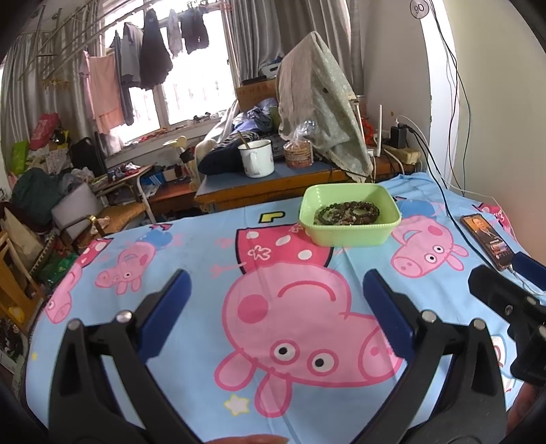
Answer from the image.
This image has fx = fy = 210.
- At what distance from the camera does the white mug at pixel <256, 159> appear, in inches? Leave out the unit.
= 20.9
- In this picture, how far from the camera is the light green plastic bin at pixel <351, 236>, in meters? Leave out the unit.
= 0.319
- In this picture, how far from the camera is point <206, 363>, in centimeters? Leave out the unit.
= 19.7
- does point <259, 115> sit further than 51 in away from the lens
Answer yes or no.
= no
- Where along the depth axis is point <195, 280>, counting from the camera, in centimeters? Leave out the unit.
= 32.3
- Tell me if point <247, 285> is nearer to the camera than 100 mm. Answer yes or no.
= no
